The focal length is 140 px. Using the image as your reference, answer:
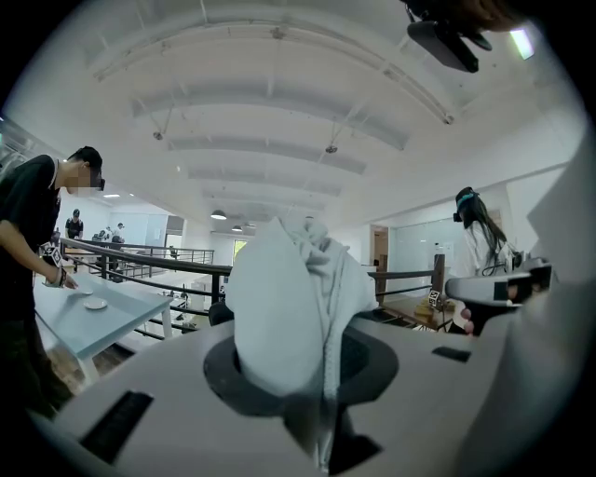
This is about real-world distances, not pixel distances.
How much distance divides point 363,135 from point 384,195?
4.660 feet

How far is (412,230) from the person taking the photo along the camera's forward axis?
343.3 cm

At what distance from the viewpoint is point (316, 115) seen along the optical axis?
6.522 feet

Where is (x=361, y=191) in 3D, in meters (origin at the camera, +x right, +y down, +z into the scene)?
(1.775, -1.333, 3.616)

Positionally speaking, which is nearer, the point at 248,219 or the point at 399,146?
the point at 399,146

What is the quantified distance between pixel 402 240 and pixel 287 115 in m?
4.397

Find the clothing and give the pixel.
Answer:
(290, 299)

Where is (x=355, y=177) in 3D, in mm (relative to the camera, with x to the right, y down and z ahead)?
(1667, -1802, 3745)

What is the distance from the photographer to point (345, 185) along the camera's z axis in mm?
4256

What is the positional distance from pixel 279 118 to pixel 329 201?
11.048 feet

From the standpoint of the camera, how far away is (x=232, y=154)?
308.4 cm

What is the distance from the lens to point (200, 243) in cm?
526.8

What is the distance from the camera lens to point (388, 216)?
2903 millimetres

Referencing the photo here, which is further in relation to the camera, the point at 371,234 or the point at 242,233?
the point at 242,233

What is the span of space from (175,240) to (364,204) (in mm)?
6390

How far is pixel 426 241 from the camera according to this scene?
3.013 m

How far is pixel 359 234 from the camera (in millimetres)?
3939

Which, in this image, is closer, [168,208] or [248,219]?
[168,208]
